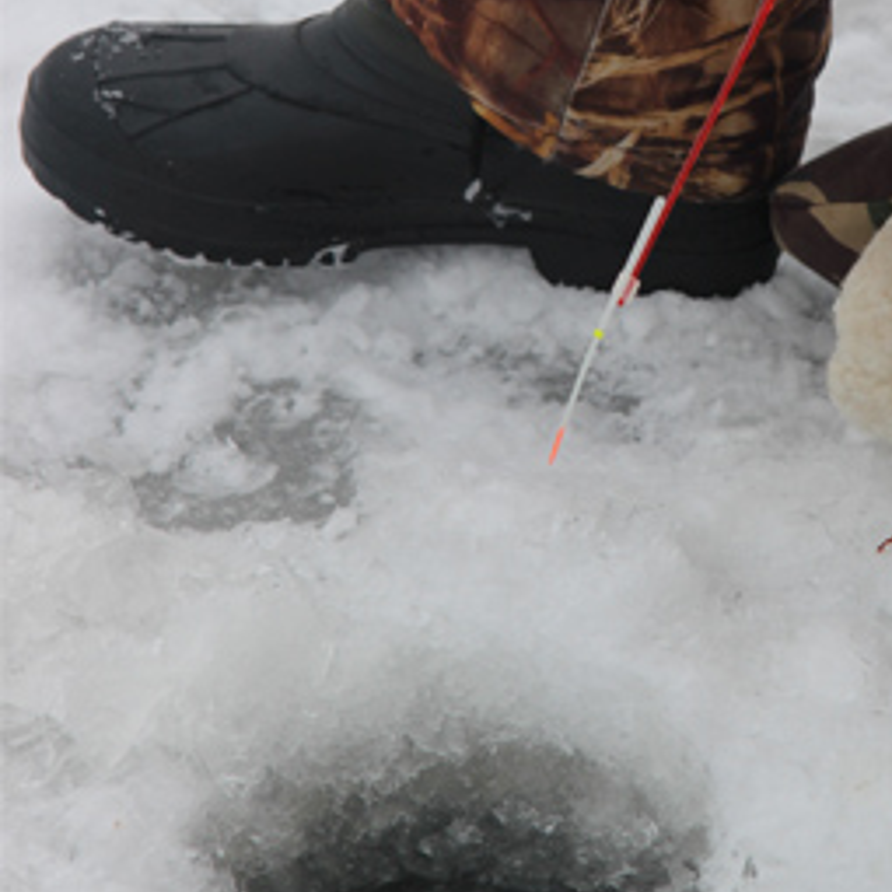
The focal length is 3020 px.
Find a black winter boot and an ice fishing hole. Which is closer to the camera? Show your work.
Black winter boot: at (337, 159), depth: about 130.1 cm
Ice fishing hole: at (452, 865), depth: about 107.3 cm
Depths: 107.3 < 130.1
Closer: ice fishing hole
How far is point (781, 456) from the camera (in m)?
1.208
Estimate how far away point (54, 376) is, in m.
1.234
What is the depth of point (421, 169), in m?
1.303
